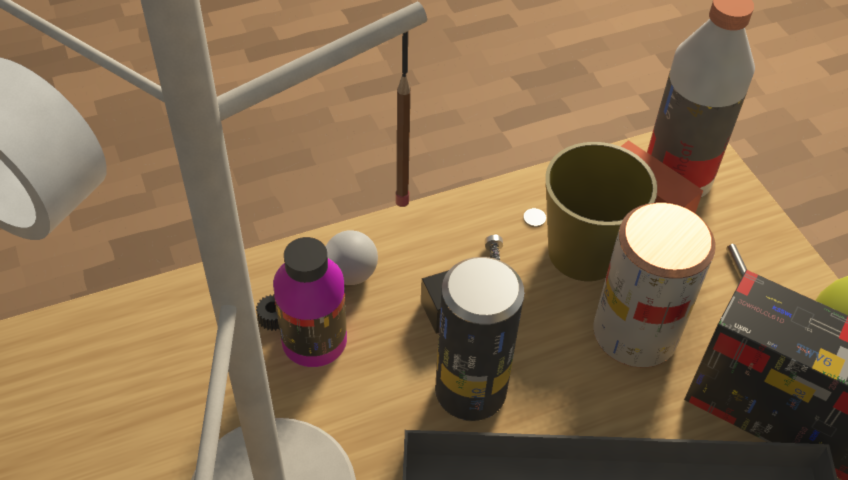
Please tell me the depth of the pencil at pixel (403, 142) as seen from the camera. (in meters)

0.493 m

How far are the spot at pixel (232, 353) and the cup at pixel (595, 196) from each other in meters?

0.394 m

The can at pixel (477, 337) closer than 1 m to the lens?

yes

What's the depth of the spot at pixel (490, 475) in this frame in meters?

0.714 m

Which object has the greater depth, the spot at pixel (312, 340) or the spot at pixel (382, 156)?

the spot at pixel (382, 156)

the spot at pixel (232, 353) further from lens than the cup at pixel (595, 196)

no

